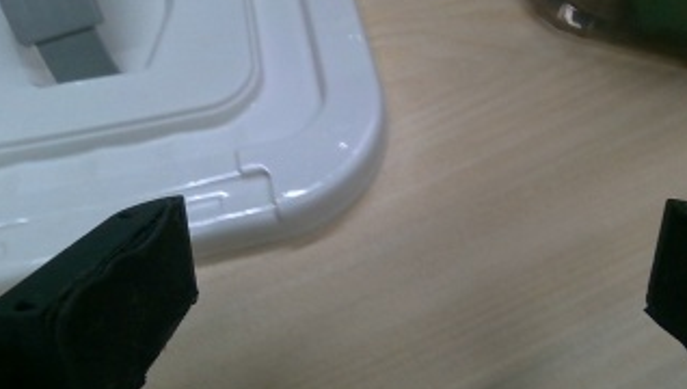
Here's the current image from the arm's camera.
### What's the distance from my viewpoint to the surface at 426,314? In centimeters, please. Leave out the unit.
12.4

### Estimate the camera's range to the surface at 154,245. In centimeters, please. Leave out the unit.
7.3

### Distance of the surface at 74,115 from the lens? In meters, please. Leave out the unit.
0.138

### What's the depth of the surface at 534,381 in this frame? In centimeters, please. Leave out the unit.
11.6

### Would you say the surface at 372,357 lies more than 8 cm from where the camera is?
Yes.

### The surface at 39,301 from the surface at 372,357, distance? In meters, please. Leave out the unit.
0.081

